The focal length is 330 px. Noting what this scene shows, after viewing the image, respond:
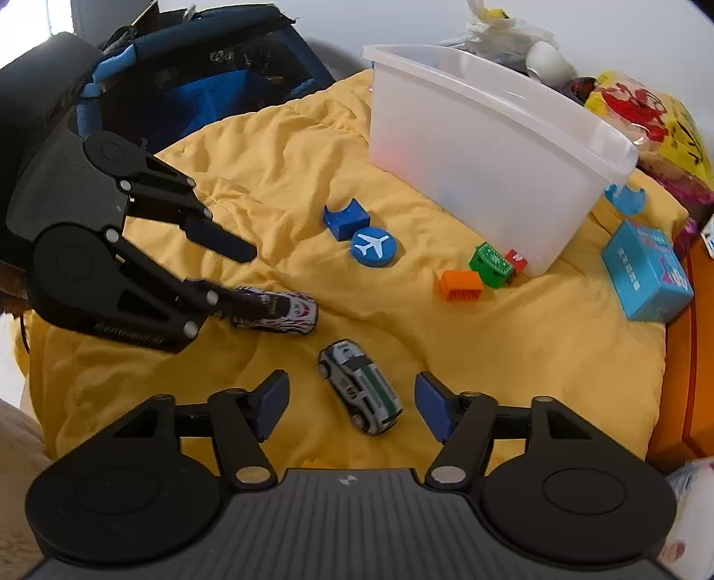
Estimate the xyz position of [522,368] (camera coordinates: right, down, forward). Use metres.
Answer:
(0.127, 0.052, 0.225)

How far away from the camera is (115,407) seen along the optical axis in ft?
0.574

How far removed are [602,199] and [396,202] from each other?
0.966 feet

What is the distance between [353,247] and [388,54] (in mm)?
189

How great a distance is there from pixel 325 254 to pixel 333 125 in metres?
0.237

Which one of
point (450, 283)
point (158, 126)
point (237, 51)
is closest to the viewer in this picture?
point (450, 283)

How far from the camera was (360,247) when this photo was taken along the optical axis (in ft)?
0.903

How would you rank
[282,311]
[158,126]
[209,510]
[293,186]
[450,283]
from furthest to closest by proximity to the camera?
[158,126], [293,186], [450,283], [282,311], [209,510]

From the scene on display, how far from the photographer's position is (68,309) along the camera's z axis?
3.74 inches

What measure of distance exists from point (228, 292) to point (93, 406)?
0.137 m

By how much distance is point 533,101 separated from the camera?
0.302 metres

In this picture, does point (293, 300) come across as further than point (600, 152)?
No

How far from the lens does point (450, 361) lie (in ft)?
0.741

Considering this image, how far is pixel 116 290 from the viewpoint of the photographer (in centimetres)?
11.5

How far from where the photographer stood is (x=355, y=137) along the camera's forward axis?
389mm

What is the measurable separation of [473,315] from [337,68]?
40.38 inches

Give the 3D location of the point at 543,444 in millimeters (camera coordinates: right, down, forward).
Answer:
(42, 32, 60)

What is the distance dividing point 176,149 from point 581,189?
44.4cm

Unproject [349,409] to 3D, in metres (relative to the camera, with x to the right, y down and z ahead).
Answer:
(-0.003, 0.065, 0.192)

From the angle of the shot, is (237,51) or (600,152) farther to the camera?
(237,51)

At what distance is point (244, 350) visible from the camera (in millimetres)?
218

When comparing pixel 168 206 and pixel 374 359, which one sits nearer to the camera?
pixel 168 206

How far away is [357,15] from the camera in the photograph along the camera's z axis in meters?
0.709
